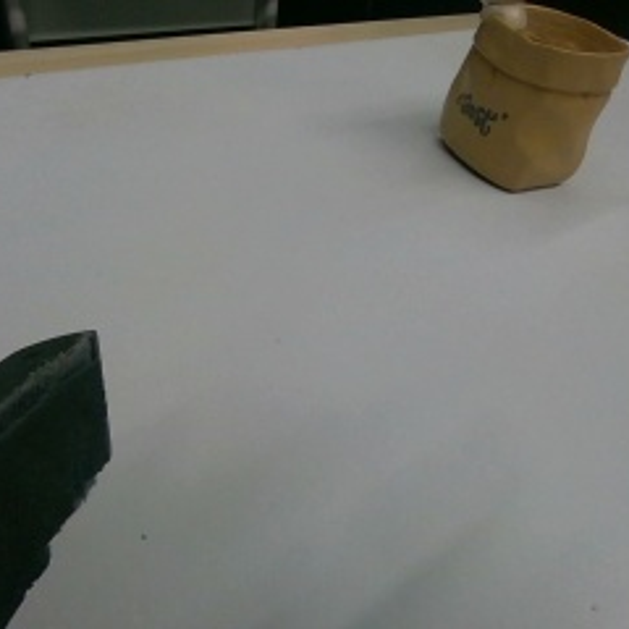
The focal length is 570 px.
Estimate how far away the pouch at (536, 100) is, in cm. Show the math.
Real size ≈ 7.6 cm
Opposite edges: (460, 68), (592, 125)
Size in the image = √((592 − 460)² + (125 − 68)²) = 144 px
Distance = focal length × real size / size in the image = 570 × 7.6 / 144 = 30.1 cm
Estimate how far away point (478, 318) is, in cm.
23.7
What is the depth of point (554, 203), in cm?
31.9
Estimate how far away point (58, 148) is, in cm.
28.2
